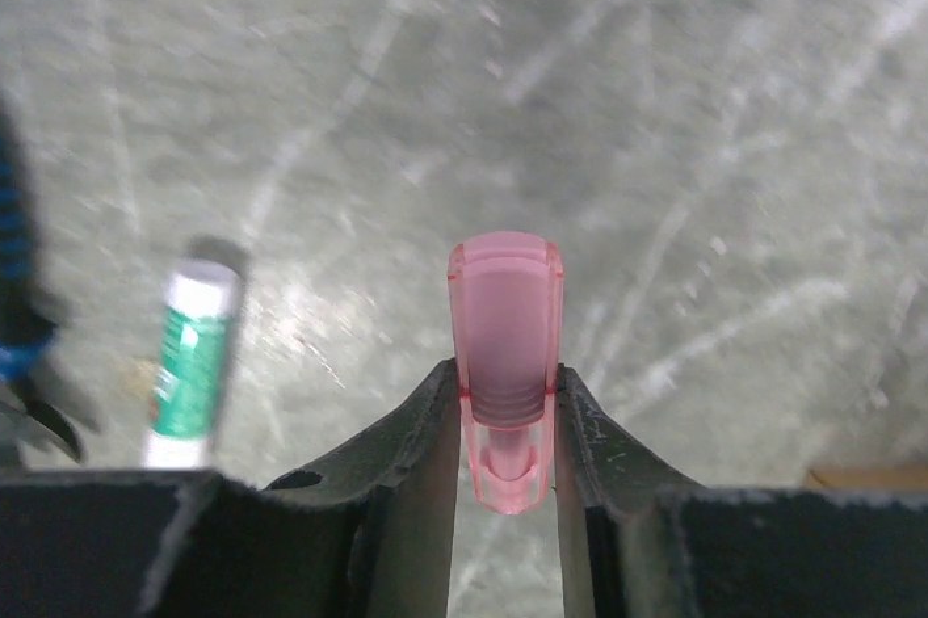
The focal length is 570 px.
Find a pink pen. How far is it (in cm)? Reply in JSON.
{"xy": [503, 265], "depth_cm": 12.0}
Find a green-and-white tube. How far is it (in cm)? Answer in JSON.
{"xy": [202, 293], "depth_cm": 17.9}
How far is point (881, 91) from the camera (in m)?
0.218
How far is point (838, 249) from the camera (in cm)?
24.1
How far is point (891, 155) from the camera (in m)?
0.229
